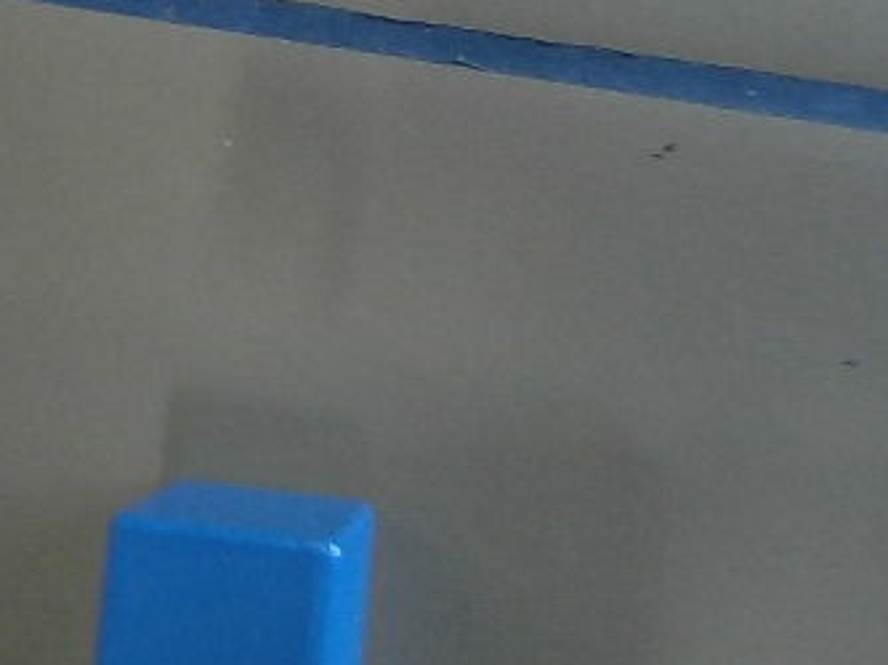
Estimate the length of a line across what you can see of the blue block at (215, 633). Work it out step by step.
Actual span: about 5.6 cm
Edge pixels: (103, 621), (359, 650)
Apparent span = sqrt((359 - 103)^2 + (650 - 621)^2) = 258 px
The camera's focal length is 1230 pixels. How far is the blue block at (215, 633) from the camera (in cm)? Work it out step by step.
Distance = focal length * actual span / apparent span = 1230 * 5.6 / 258 = 26.7 cm
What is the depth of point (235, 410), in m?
0.31
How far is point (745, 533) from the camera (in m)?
0.29
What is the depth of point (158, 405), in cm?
30.9
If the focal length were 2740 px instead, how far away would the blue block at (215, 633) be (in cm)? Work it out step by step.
Distance = focal length * actual span / apparent span = 2740 * 5.6 / 258 = 59.5 cm
